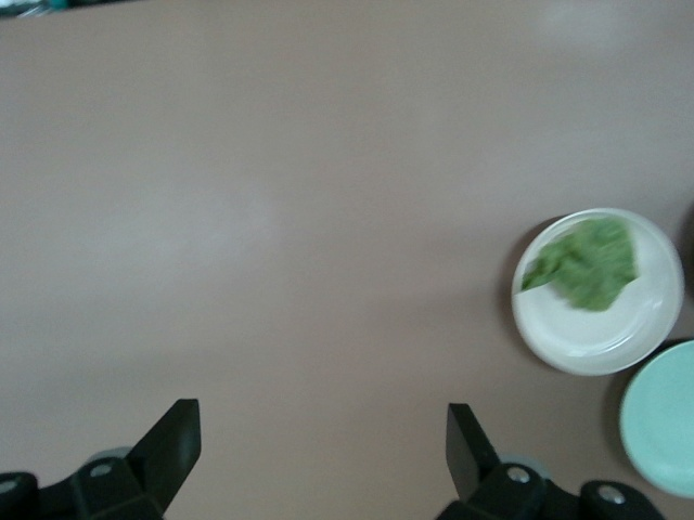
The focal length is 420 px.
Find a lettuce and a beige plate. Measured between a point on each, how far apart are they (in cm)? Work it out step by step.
Lettuce: pixel (586, 263), depth ≈ 50.1 cm
Beige plate: pixel (586, 349), depth ≈ 51.6 cm
Gap in the image plane ≈ 10.6 cm
Depth gap = 51.6 - 50.1 = 1.5 cm
Total distance = √(gap in the image plane² + depth gap²) = √(10.6² + 1.5²) = 10.7 cm
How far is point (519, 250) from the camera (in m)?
0.52
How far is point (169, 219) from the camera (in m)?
0.51
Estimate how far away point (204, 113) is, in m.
0.50
